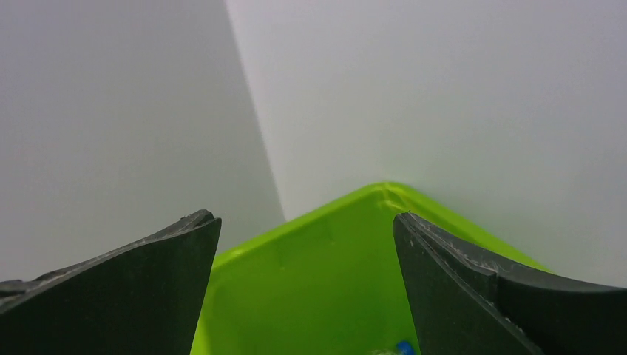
depth of the point at column 588, row 299
(Unit: centimetres) Return JSON.
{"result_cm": 4.6}
depth of the point at column 323, row 25
(Unit: centimetres) Return JSON.
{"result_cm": 37.9}
depth of the point at column 274, row 72
(Unit: centimetres) Return JSON.
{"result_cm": 46.3}
depth of the point at column 548, row 126
(Unit: centimetres) Return JSON.
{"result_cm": 28.4}
depth of the point at column 299, row 123
(Unit: centimetres) Return JSON.
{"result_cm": 48.6}
depth of the point at column 503, row 76
(Unit: centimetres) Return JSON.
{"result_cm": 28.8}
What depth would a depth sensor at the camera report for the point at column 139, row 229 in centimetres? Return JSON.
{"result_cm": 42.8}
Could you work out the distance between the point at column 299, row 123 and the point at column 548, row 126 in centimetres? Return JSON.
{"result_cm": 30.8}
